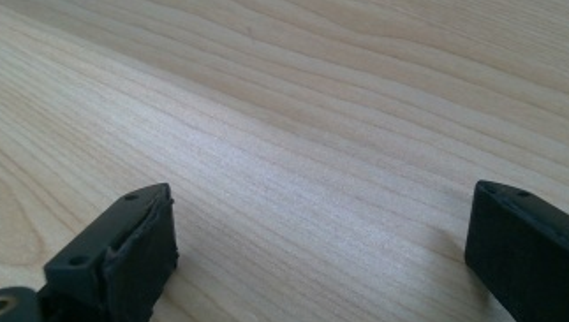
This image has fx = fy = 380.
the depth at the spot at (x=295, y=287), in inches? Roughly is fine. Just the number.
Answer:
4
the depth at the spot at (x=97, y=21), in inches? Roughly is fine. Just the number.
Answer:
6
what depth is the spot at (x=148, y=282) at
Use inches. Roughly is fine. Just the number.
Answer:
3
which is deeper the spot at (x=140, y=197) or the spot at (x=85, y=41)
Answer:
spot at (x=85, y=41)
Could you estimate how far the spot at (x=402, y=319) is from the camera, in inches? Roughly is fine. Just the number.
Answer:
4
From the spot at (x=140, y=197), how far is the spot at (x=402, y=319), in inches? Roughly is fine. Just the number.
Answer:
3
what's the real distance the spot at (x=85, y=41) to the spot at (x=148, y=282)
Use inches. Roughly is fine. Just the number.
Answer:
4
